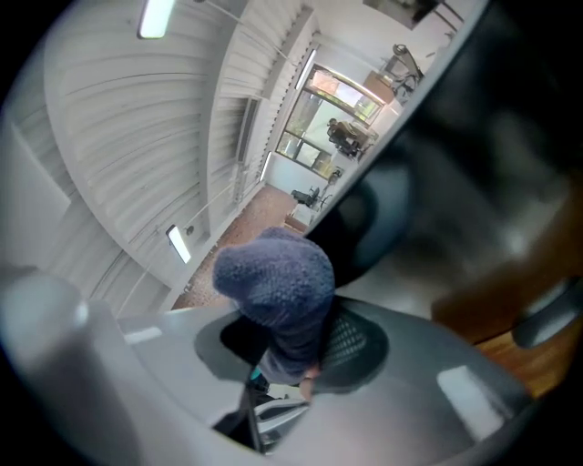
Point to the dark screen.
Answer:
(473, 136)

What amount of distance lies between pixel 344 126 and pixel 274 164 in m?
3.260

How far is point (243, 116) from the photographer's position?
2.277 metres

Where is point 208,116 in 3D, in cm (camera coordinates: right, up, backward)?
(-116.0, 154.1, -140.9)

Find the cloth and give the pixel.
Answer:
[279, 278]

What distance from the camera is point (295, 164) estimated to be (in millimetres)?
4987

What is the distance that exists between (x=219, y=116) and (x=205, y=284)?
3.557 m

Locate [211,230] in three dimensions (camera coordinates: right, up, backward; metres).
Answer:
(-2.193, -0.067, -3.441)

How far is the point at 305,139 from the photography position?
4.357m

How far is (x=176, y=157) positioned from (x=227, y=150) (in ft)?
4.143

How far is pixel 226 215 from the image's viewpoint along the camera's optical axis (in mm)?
3947

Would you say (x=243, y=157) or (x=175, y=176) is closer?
(x=175, y=176)

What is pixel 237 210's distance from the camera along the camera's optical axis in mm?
4146

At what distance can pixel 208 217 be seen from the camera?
2977mm

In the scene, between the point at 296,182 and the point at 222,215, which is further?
the point at 296,182

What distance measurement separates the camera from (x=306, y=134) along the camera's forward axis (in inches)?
165.90

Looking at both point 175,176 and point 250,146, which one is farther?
point 250,146

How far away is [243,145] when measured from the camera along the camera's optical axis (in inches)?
100.99

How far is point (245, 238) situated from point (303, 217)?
1.927m
